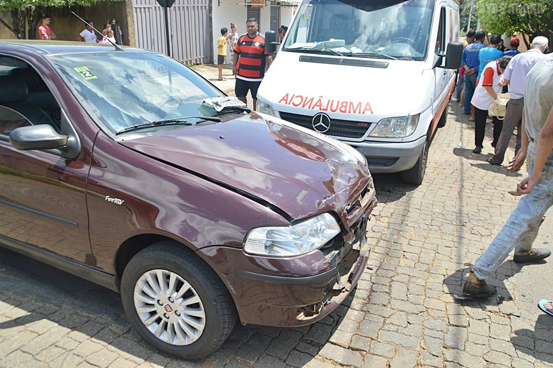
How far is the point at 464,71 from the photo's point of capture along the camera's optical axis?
11852 mm

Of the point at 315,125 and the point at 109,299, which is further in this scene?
the point at 315,125

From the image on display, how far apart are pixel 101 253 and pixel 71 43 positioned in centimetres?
189

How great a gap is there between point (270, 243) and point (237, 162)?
623mm

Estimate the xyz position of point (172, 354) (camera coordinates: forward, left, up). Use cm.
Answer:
(284, 64, -104)

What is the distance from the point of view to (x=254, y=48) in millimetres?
8492

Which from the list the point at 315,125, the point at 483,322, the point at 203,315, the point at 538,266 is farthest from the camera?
the point at 315,125

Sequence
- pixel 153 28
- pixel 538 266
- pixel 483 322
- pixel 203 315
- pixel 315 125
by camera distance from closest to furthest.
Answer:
pixel 203 315
pixel 483 322
pixel 538 266
pixel 315 125
pixel 153 28

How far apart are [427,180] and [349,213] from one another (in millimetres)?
3818

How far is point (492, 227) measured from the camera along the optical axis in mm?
4977

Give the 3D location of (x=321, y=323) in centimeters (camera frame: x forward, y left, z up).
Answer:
(327, -31, -98)

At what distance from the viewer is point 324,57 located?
19.5 ft

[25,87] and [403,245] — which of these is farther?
[403,245]

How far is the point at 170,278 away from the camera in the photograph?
2680 mm

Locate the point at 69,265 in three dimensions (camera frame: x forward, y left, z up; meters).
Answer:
(3.11, 1.39, -0.54)

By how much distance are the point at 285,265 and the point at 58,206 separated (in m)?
1.56

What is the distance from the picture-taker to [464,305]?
3553 millimetres

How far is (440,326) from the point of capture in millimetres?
3297

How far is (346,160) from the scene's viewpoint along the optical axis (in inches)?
137

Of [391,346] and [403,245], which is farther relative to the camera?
[403,245]

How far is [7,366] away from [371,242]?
3.11 meters

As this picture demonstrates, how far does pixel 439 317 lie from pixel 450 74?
6181 mm

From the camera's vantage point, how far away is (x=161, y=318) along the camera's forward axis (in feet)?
9.31
